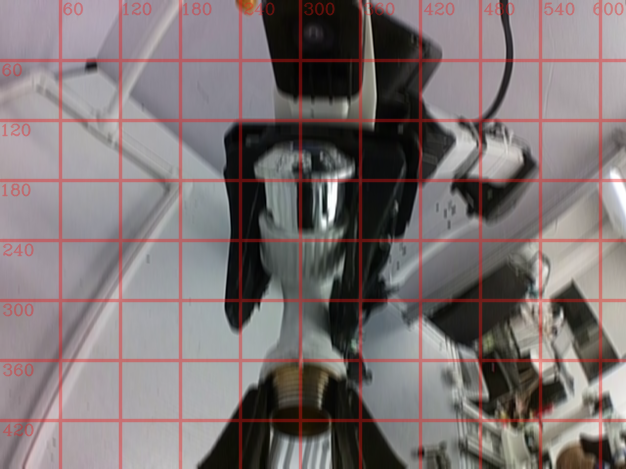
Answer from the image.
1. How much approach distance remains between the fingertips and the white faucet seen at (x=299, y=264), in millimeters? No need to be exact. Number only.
36
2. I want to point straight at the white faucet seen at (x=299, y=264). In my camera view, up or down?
up
